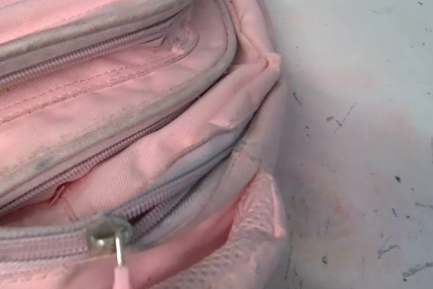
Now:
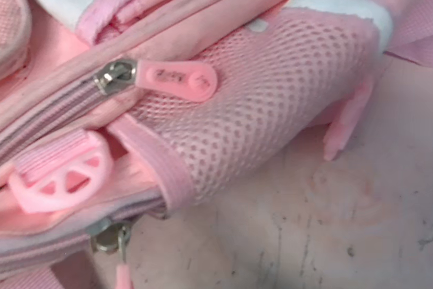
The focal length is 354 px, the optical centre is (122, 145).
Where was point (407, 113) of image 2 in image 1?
[368, 146]
